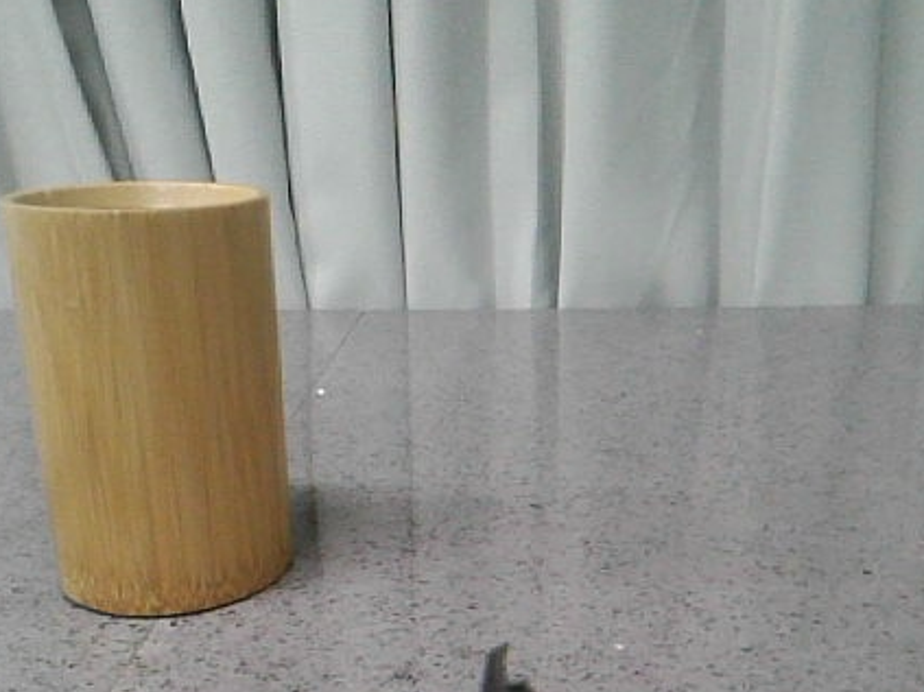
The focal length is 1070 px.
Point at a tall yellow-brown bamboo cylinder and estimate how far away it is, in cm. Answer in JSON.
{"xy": [158, 389], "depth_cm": 32.4}
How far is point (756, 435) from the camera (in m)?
0.508
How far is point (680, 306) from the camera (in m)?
0.758
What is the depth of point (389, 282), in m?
0.767
